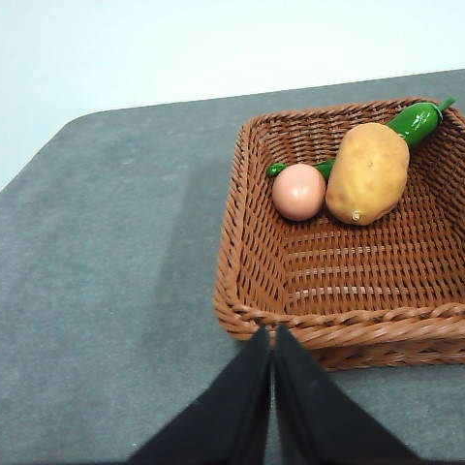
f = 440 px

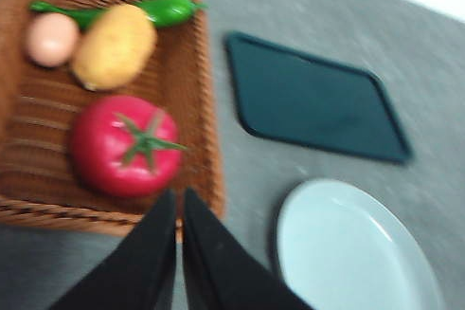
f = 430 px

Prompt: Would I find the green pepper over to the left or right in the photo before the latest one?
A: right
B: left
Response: A

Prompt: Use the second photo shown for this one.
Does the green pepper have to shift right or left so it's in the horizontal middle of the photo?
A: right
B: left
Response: A

